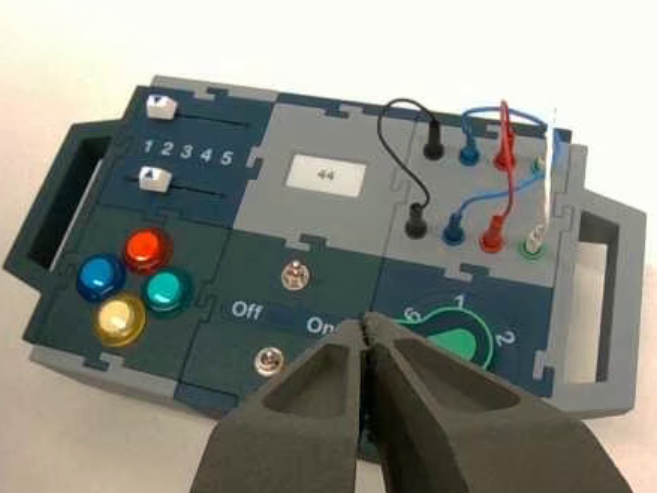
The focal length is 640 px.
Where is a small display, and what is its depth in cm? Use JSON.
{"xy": [329, 176], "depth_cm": 41.4}
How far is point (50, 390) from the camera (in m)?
0.471
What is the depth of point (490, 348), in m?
0.330
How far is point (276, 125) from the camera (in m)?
0.437
